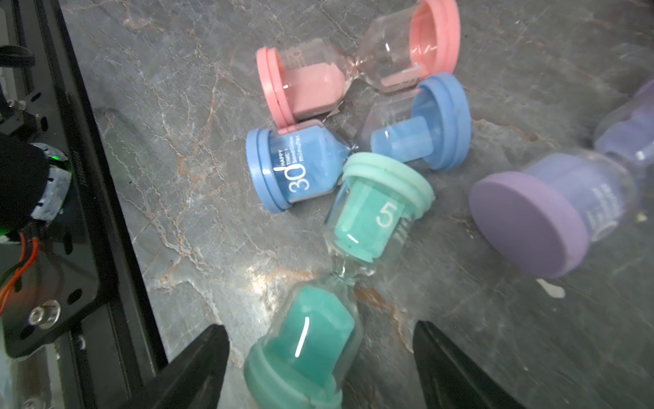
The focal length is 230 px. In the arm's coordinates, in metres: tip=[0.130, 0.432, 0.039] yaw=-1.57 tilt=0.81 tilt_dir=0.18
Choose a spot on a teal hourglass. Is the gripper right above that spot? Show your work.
Teal hourglass: pixel (317, 336)
Going straight down, the gripper lands at: (322, 334)
Gap right in the picture ≈ -0.002 m
Gap up in the picture ≈ -0.001 m
Picture right, in the arm's axes = (cos(yaw), sin(yaw)) = (cos(-1.57), sin(-1.57)) = (0.001, -1.000)
Picture up, in the arm's axes = (-sin(yaw), cos(yaw)) = (1.000, 0.001)
Move = gap right × picture right + gap up × picture up = -0.002 × (0.001, -1.000) + (-0.001) × (1.000, 0.001) = (-0.001, 0.002) m
New position = tip + move = (0.130, 0.432) + (-0.001, 0.002) = (0.129, 0.434) m
Distance to move = √((-0.001)² + 0.002²) = 0.002 m
Lined up (within 0.02 m)? 0.002 < 0.02, so yes
